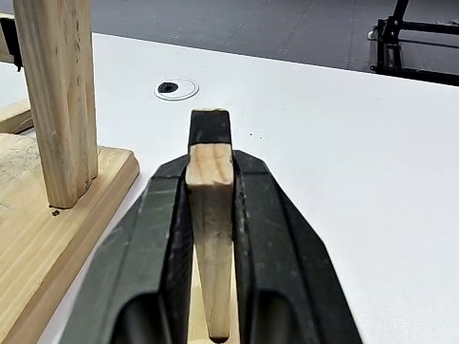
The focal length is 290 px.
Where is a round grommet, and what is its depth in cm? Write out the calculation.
Location: (174, 88)
Edges: (155, 90), (198, 90)
Span in the image = 198 - 155 = 43 px
Physical span ≈ 5.2 cm
Depth = focal length * physical span / span in the image = 290 * 5.2 / 43 = 35.1 cm
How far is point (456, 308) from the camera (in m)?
0.157
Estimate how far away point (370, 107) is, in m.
0.291
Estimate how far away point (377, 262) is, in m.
0.178
